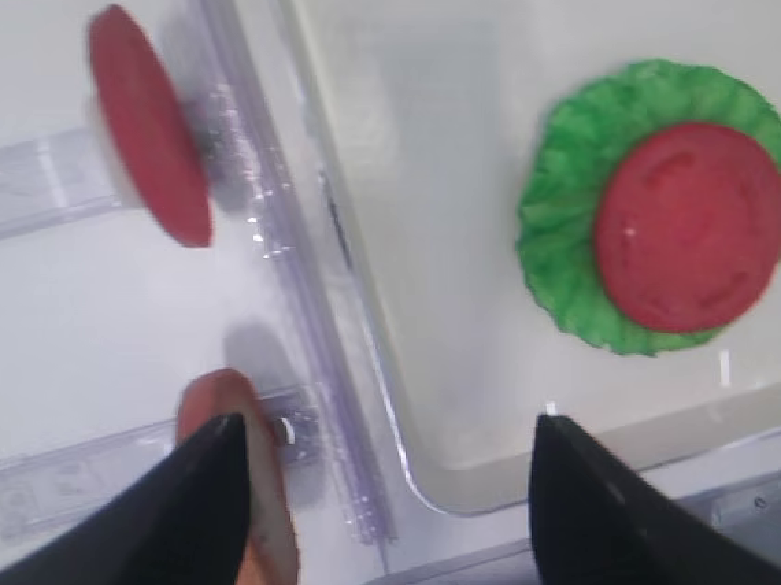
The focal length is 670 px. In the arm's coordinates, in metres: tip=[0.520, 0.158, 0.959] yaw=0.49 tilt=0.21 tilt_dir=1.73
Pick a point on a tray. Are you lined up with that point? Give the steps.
Tray: pixel (433, 84)
Going straight down, the gripper lands at: (356, 282)
Offset right in the image ≈ 0.033 m
Offset up in the image ≈ 0.082 m
Image right, in the arm's axes = (cos(yaw), sin(yaw)) = (cos(0.49), sin(0.49)) = (0.882, 0.471)
Image up, in the arm's axes = (-sin(yaw), cos(yaw)) = (-0.471, 0.882)
Move = offset right · image right + offset up · image up = 0.033 · (0.882, 0.471) + 0.082 · (-0.471, 0.882) = (-0.010, 0.088) m
Goal = tip + move = (0.520, 0.158) + (-0.010, 0.088) = (0.510, 0.246) m
Length of the move = √((-0.010)² + 0.088²) = 0.089 m
Lined up (within 0.02 m)? 0.089 ≥ 0.02, so no
